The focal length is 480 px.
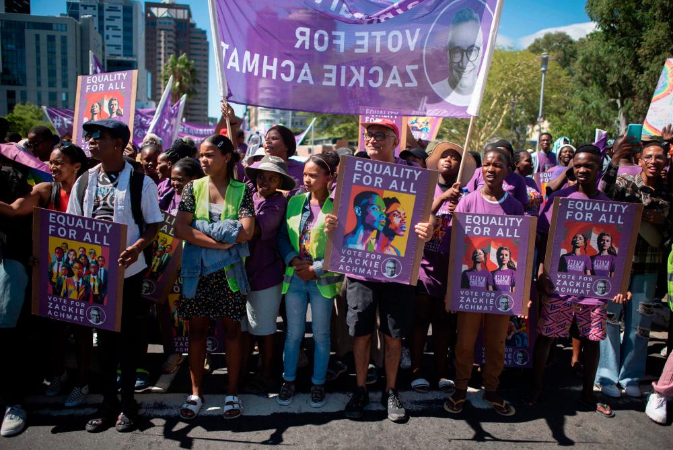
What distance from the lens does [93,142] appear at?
353 centimetres

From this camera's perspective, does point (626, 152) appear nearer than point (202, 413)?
No

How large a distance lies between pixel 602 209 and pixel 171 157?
4383 millimetres

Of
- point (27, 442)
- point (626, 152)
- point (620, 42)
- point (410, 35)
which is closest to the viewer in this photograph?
point (27, 442)

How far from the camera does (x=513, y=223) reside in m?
3.77

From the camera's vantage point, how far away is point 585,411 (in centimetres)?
405

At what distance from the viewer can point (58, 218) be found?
3.59 meters

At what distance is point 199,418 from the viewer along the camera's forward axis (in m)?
3.80

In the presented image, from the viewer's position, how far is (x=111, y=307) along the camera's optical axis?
355 centimetres

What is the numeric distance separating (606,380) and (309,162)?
133 inches

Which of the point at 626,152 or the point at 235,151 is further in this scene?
the point at 626,152

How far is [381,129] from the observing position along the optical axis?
388 centimetres

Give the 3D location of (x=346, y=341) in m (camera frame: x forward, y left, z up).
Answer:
(4.86, -0.11, -1.18)

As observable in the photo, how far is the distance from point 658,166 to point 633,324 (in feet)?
4.77

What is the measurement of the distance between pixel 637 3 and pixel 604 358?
24876 millimetres

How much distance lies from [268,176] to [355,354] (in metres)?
1.66

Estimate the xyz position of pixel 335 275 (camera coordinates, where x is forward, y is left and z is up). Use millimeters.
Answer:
(3984, 8, -424)

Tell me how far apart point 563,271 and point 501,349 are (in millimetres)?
831

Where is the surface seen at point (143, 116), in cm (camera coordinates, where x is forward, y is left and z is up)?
(1162, 470, 263)

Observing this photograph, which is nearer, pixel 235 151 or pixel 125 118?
pixel 235 151

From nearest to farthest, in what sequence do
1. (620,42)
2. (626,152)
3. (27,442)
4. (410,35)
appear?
(27,442) < (410,35) < (626,152) < (620,42)

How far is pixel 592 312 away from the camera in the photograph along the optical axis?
405 cm

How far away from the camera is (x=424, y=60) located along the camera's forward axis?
4.29 metres
